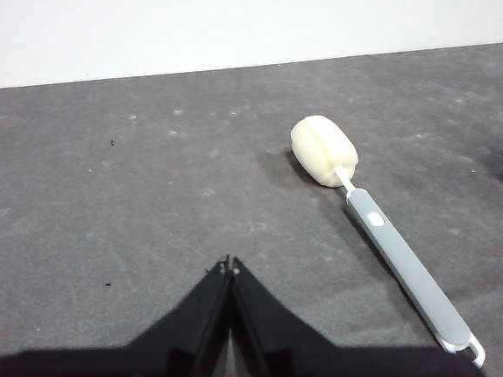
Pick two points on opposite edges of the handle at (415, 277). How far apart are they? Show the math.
Physical span ≈ 1.9 cm
Edges: (403, 286), (426, 271)
Span in pixels = √((426 − 403)² + (286 − 271)²) = 27 px
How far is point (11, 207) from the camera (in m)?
0.374
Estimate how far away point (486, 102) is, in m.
0.576
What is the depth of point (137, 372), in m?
0.053
